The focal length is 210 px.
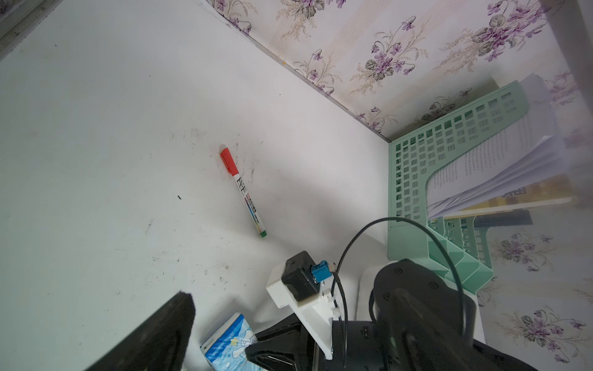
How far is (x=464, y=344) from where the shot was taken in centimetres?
6.3

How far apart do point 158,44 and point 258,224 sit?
12.04 inches

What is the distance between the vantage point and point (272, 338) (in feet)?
0.80

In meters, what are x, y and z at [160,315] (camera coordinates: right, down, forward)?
(-0.049, 0.046, 0.077)

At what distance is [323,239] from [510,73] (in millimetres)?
537

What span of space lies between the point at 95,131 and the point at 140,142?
4.5cm

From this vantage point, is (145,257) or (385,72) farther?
(385,72)

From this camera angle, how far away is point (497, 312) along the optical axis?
2.210ft

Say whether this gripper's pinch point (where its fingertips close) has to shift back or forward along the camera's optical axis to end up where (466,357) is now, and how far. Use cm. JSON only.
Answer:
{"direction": "back", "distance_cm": 3.6}

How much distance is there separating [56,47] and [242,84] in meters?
0.24

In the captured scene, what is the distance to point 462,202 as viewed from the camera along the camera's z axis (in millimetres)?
393

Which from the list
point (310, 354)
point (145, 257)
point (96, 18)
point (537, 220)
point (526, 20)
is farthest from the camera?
point (537, 220)

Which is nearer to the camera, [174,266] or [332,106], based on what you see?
[174,266]

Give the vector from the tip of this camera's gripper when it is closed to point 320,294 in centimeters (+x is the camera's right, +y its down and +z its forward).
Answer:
(2.5, 4.7, 9.9)

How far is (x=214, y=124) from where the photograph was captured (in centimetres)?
33.7

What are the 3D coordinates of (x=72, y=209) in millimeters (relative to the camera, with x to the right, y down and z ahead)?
(-237, 26, 223)

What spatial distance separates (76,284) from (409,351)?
29.7 centimetres

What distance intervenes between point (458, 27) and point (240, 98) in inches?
17.25

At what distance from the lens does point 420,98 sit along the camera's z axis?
0.54m

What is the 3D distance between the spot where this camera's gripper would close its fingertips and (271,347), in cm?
18.8

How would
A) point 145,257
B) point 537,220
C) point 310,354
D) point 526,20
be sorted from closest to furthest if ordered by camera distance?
point 310,354 < point 145,257 < point 526,20 < point 537,220

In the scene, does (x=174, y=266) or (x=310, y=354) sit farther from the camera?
(x=174, y=266)

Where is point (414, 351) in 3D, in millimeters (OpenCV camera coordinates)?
(47, 61, 80)

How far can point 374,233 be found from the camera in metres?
0.48

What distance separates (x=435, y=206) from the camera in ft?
1.44

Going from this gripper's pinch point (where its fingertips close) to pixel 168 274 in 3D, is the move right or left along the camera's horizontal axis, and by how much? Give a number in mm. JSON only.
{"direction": "left", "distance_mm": 151}

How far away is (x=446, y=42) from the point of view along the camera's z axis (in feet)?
1.40
